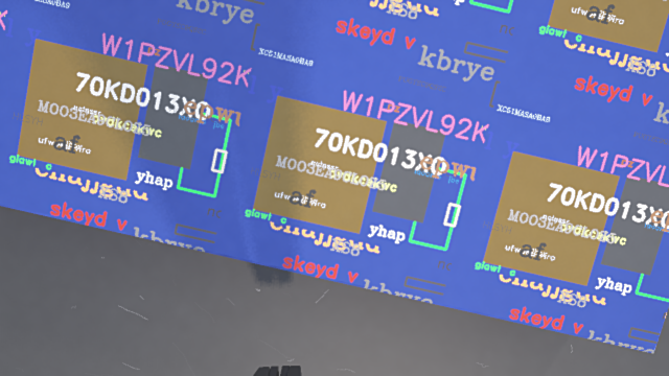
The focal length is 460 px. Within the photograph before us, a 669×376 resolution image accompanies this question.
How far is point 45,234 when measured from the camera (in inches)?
6.39

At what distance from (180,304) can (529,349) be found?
0.418 ft

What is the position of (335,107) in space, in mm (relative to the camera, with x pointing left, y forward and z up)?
(0, 123, 22)

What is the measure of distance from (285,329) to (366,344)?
1.17 inches

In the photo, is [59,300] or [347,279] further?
[59,300]

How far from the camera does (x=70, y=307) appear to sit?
6.50 inches

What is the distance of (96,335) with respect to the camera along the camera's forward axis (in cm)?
16.6

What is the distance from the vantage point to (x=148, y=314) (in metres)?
0.165

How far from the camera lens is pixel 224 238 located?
127 millimetres

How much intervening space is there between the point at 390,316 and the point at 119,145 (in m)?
0.106

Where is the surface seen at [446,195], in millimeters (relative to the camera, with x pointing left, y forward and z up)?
(-31, 125, -2)

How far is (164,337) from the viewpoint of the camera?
0.545 ft

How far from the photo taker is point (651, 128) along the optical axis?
0.123m

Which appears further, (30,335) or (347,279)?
(30,335)

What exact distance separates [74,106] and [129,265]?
0.064 meters

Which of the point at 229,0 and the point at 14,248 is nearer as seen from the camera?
the point at 229,0

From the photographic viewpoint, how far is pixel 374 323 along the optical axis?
166mm
